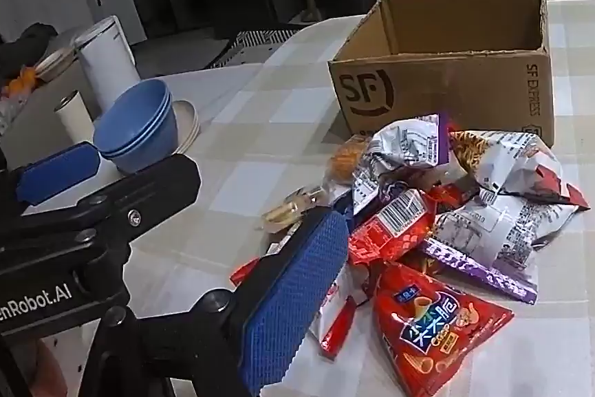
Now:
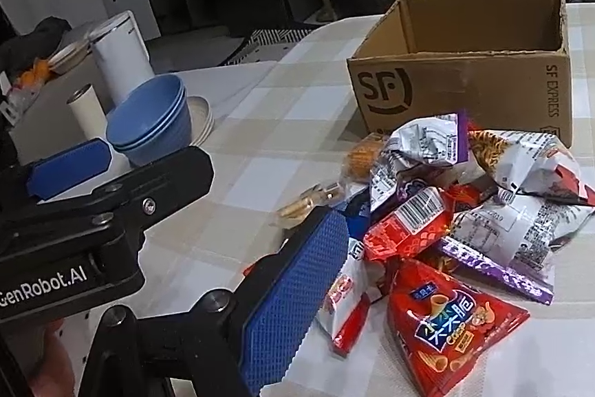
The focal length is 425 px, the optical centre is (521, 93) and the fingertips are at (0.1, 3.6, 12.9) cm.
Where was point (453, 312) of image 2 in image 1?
[437, 314]
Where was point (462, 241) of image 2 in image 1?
[445, 243]
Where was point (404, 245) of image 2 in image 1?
[387, 248]
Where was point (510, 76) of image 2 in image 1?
[491, 76]
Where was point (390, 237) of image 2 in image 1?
[373, 240]
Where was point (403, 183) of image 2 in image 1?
[385, 185]
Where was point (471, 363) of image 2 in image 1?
[457, 364]
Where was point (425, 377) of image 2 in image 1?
[412, 379]
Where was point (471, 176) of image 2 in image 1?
[453, 177]
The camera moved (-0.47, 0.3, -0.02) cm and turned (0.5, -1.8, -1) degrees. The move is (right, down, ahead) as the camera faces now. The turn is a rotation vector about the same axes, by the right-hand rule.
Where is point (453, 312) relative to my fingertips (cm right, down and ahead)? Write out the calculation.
In image 1: (437, 314)
Lens distortion: too large to triangulate
Depth by eye ≈ 22.3 cm
Right of the camera ≈ -3.9 cm
Down from the camera ≈ 12.8 cm
Offset = (right, down, depth) - fingertips = (-3.9, 12.8, 22.3) - (0.1, 3.6, 12.9) = (-4.0, 9.2, 9.4) cm
Between the fingers? no
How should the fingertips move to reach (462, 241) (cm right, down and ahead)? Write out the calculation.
In image 1: (445, 243)
Lens distortion: small
Without the rotation = (445, 243) rotated by (-0.5, 1.8, 1) degrees = (456, 245)
Shift in x = 456 - 462 = -6 px, too small to triangulate
Depth by eye ≈ 27.0 cm
Right of the camera ≈ -3.9 cm
Down from the camera ≈ 9.9 cm
Offset = (right, down, depth) - fingertips = (-3.9, 9.9, 27.0) - (0.1, 3.6, 12.9) = (-4.0, 6.3, 14.1) cm
Between the fingers? no
